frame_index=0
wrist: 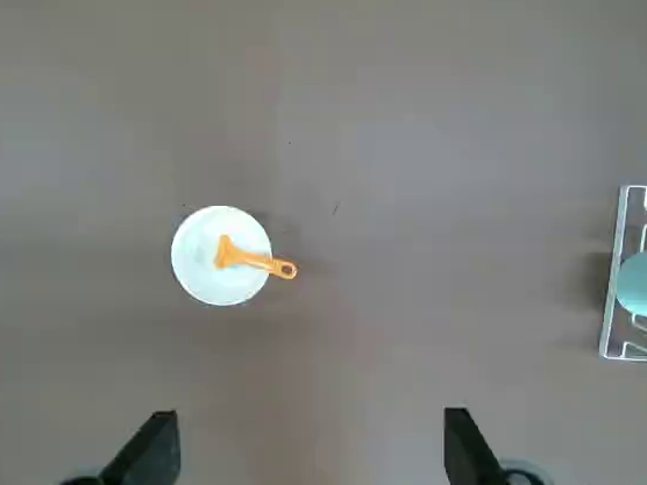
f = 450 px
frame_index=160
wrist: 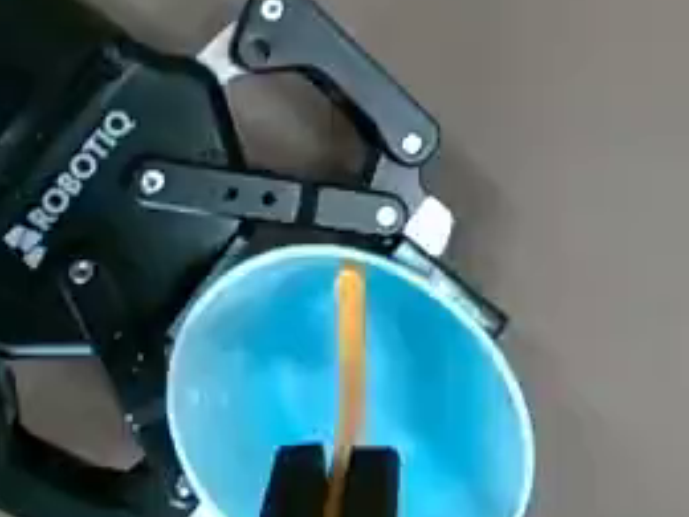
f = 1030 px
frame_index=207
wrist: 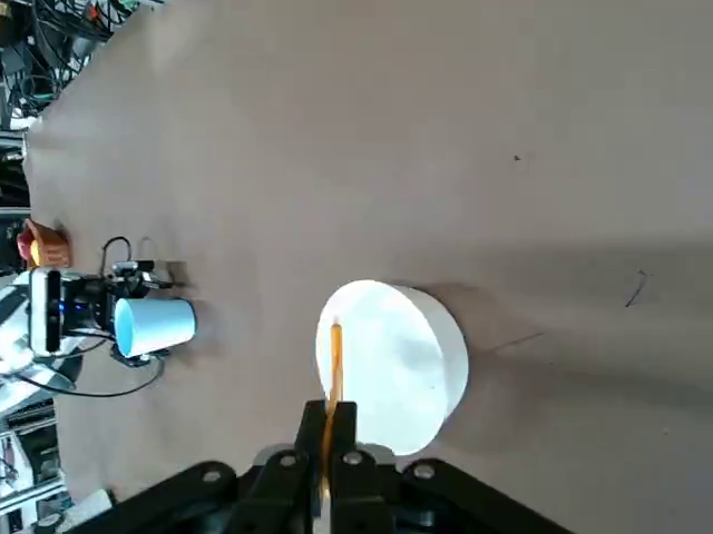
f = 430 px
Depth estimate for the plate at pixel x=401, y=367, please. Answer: 28.9 centimeters
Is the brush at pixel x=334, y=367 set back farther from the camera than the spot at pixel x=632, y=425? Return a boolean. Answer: False
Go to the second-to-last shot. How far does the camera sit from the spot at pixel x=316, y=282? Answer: 25.0 centimeters
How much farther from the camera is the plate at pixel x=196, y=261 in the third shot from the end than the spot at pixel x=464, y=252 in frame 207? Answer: 28.4 centimeters
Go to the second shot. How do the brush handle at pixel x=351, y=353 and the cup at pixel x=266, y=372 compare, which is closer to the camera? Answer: The brush handle
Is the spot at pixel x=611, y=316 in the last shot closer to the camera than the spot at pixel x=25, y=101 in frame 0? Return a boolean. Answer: True
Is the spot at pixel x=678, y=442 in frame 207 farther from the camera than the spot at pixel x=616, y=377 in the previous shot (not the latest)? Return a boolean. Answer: False
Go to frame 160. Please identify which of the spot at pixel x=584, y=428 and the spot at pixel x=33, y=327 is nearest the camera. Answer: The spot at pixel x=33, y=327
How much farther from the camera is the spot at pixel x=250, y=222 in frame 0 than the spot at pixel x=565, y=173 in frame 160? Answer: 24.3 centimeters
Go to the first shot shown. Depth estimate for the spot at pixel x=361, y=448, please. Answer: 60.8 centimeters
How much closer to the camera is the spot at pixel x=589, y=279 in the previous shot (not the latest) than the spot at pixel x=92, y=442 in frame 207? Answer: 78.7 centimeters
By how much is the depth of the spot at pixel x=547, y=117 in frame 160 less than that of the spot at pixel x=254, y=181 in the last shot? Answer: 14.8 centimeters
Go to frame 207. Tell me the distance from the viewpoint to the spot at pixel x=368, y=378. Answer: 31.7 centimeters
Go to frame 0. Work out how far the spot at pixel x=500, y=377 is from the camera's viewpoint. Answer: 59.4 centimeters
